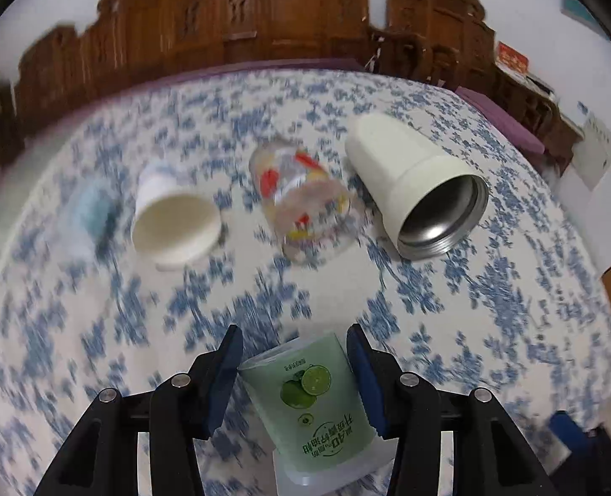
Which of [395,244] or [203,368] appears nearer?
[203,368]

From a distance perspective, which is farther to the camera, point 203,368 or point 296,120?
point 296,120

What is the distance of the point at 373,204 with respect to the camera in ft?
0.811

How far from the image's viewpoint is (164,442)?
0.138ft

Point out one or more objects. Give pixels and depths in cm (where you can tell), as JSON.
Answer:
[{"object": "green plastic cup", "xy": [317, 404], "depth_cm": 9.0}, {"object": "printed glass", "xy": [305, 203]}, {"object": "white paper cup", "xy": [174, 220], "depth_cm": 17.6}, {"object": "pale blue cup", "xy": [90, 215], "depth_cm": 18.4}, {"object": "cream metal-lined mug", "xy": [418, 190], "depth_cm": 15.3}]

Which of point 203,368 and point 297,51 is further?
point 297,51

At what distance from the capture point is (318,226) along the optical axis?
221 mm

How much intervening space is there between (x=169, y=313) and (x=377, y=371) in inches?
6.31

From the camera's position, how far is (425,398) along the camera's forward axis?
0.060 m

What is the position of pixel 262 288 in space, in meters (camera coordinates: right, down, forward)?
(-0.032, 0.030, 0.191)

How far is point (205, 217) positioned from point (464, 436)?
0.202 metres

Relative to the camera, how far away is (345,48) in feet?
3.073

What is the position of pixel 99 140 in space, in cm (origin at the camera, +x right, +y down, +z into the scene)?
(-39.0, -21.6, 34.6)

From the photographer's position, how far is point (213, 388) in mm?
70

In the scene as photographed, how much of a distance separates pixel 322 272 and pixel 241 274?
2.50 inches

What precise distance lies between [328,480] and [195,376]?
0.073m

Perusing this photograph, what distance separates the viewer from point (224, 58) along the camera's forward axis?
90.7 cm

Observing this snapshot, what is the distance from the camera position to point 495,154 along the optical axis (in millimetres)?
358
